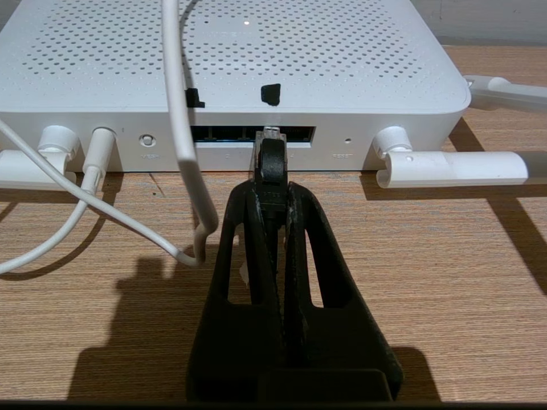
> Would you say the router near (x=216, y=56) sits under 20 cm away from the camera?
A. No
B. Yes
B
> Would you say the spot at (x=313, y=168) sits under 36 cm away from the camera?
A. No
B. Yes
B
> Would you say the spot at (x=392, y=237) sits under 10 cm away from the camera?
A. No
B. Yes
A
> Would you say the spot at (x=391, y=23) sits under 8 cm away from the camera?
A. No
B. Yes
A
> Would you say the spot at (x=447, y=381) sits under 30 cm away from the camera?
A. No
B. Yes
B
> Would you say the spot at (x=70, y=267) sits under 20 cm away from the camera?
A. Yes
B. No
A
